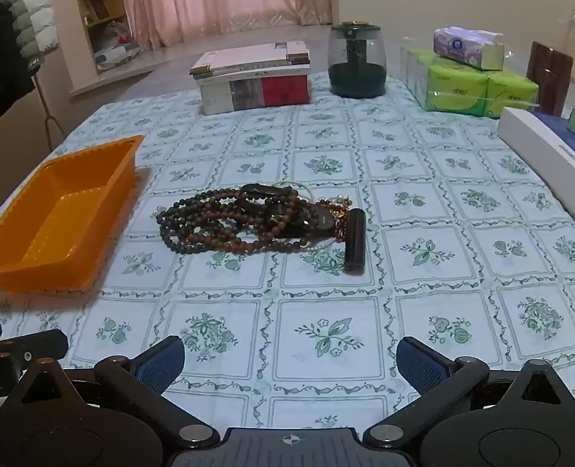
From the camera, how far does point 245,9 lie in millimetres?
1762

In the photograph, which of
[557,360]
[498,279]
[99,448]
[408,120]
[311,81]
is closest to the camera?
[99,448]

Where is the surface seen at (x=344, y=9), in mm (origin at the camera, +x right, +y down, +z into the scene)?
(243, -992, 1165)

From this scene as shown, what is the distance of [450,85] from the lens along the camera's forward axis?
0.518 m

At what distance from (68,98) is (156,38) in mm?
779

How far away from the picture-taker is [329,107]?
594mm

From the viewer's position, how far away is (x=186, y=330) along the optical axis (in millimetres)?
263

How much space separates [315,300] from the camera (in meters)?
0.273

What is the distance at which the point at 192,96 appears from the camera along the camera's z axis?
0.755 m

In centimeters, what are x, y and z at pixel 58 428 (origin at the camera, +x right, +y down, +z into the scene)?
(-4.8, 3.9, 4.5)

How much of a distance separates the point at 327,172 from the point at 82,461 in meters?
0.413

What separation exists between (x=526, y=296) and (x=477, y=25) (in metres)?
1.521

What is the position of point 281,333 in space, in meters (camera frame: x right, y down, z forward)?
(-0.005, 0.080, 0.253)

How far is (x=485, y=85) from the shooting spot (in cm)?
50.5

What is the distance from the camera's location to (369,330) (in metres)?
0.246

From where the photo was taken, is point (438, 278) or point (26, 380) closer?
point (26, 380)

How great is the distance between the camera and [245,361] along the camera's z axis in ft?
0.780

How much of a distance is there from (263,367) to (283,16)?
2.200 m

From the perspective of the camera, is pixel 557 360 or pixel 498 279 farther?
pixel 498 279

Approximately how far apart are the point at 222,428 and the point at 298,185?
296 millimetres

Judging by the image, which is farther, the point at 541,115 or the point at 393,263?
the point at 541,115

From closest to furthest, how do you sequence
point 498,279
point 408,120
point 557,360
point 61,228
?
point 557,360 → point 498,279 → point 61,228 → point 408,120

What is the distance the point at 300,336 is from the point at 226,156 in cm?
32.5
